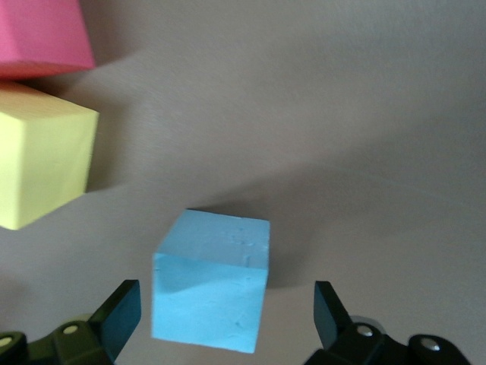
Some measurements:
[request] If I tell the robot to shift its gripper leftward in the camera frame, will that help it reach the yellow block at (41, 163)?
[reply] yes
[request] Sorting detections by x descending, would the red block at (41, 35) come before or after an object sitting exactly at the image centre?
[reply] after
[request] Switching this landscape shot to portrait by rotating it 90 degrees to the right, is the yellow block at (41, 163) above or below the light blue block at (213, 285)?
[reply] above
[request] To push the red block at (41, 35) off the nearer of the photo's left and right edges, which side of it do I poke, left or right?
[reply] right
